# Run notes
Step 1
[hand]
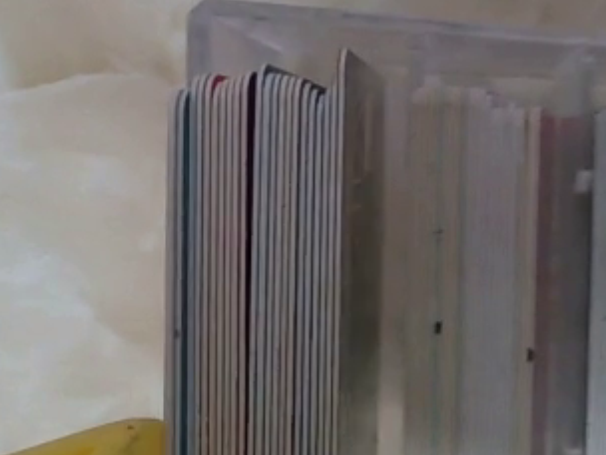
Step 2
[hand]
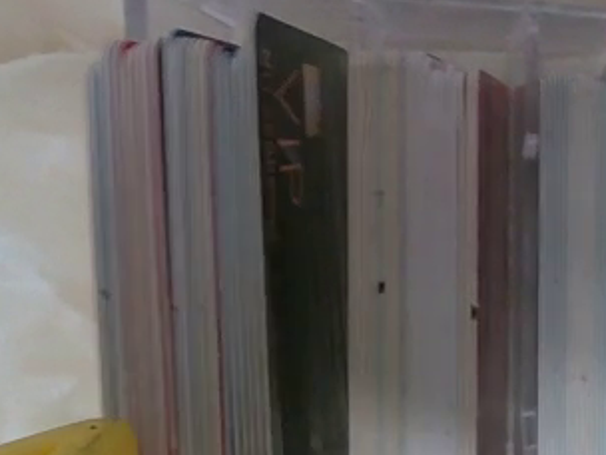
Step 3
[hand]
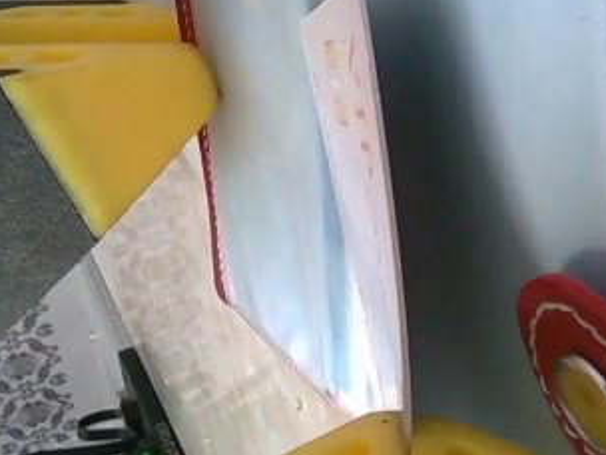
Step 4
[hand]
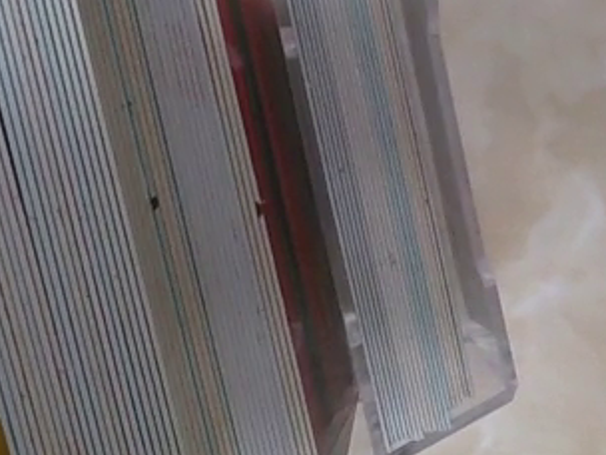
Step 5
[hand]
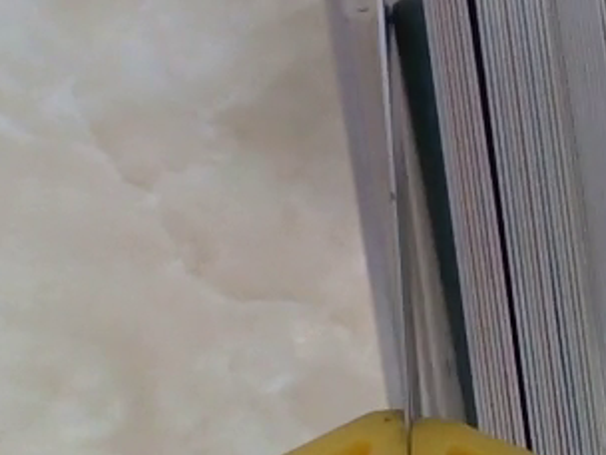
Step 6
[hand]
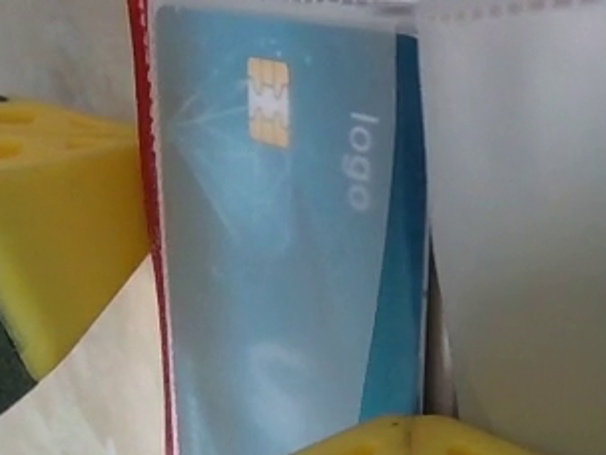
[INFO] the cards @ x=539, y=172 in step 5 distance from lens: 128 millimetres
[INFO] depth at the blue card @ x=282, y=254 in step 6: 107 millimetres
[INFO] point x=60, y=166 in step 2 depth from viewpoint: 173 millimetres
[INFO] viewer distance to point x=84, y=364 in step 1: 175 millimetres
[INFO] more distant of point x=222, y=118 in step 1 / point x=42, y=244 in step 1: Point x=42, y=244 in step 1
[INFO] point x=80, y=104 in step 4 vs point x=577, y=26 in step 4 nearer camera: Point x=80, y=104 in step 4
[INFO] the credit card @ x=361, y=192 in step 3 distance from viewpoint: 106 millimetres
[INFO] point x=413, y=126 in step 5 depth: 135 millimetres
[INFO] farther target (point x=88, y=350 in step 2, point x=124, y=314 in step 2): Point x=88, y=350 in step 2
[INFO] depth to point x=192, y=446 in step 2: 99 millimetres
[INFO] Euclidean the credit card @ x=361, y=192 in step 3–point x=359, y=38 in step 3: 21 millimetres
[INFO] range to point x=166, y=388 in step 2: 98 millimetres
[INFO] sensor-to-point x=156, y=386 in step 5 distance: 185 millimetres
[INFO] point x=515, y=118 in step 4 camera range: 206 millimetres
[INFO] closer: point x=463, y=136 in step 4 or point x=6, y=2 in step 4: Point x=6, y=2 in step 4
